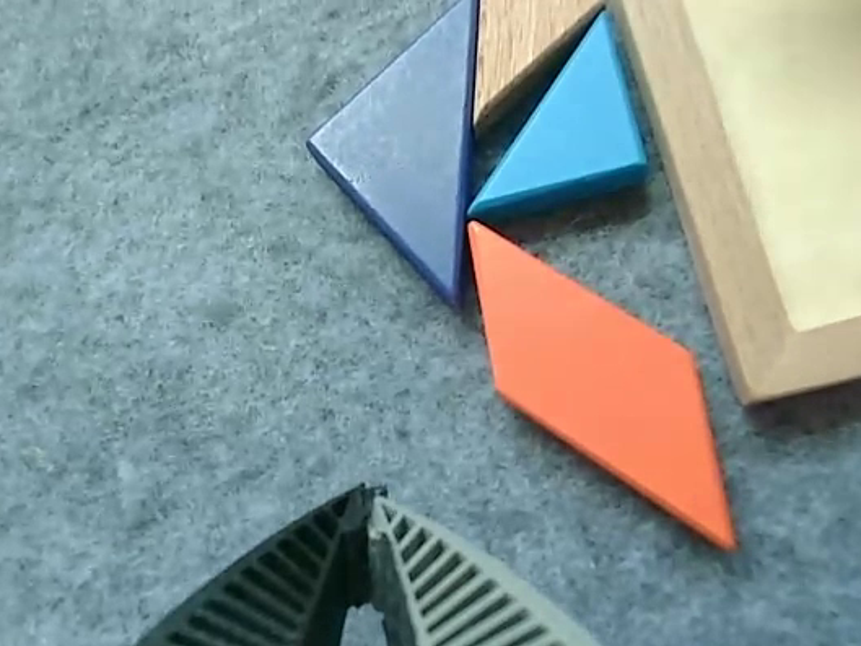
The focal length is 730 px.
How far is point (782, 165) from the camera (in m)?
0.136
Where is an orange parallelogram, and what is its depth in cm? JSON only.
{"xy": [578, 365], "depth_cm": 13.2}
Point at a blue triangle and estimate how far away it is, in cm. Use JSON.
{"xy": [578, 150], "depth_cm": 13.8}
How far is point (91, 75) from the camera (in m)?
0.179
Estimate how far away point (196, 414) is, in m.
0.159
